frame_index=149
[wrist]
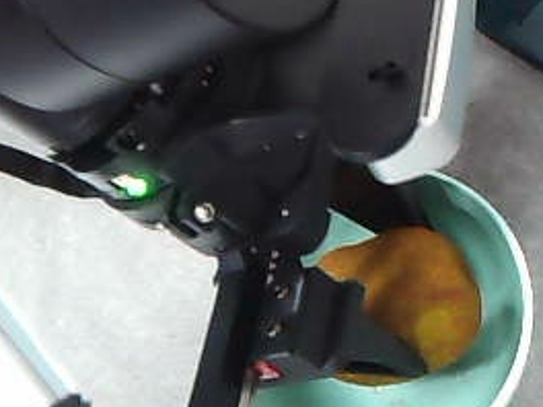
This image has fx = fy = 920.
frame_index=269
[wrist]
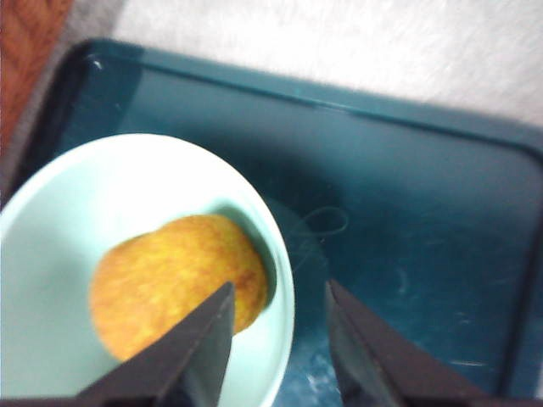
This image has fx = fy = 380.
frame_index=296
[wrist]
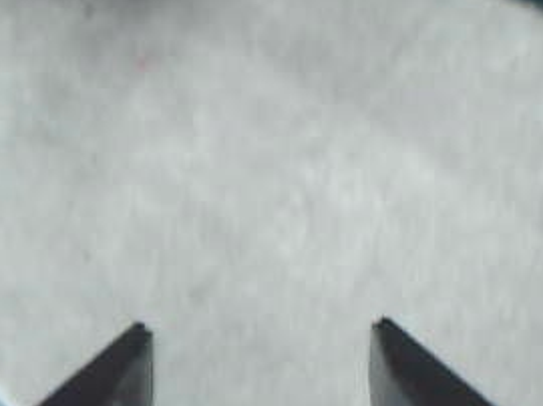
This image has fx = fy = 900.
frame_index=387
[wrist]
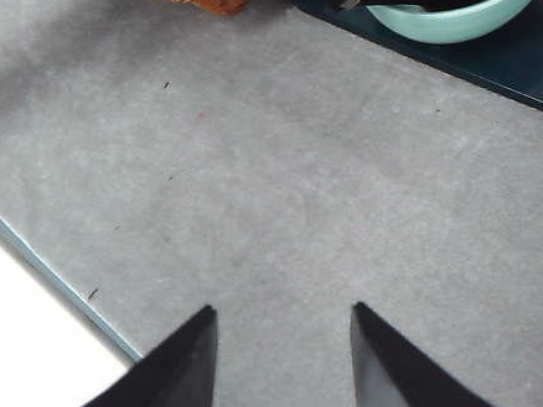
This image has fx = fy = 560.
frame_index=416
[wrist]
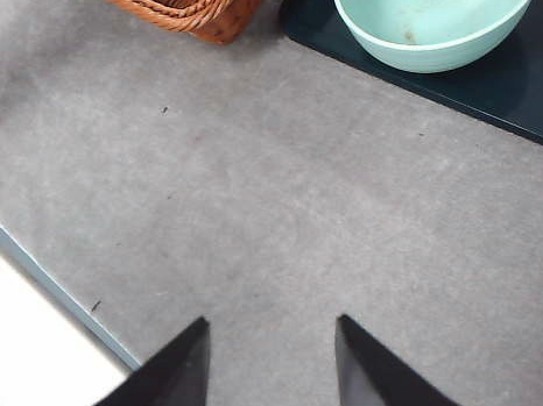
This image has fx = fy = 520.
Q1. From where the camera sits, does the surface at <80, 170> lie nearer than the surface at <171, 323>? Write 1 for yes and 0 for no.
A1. 0

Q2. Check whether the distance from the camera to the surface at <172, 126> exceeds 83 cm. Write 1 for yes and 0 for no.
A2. 0

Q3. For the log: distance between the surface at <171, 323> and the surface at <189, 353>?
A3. 25.5 cm.

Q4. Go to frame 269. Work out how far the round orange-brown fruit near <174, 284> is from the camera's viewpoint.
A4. 13.6 cm.

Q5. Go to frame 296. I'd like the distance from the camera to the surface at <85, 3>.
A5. 42.5 cm.

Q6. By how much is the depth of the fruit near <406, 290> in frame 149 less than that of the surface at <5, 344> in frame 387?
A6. 6.4 cm.

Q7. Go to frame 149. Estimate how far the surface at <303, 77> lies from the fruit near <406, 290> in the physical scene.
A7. 11.4 cm.

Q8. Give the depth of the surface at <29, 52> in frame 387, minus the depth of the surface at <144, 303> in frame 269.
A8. 34.3 cm.

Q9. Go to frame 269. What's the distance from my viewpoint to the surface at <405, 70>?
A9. 18.6 cm.

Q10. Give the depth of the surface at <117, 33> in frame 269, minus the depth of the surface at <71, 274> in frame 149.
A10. -24.1 cm.

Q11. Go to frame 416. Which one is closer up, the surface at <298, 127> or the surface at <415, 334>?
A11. The surface at <415, 334>.

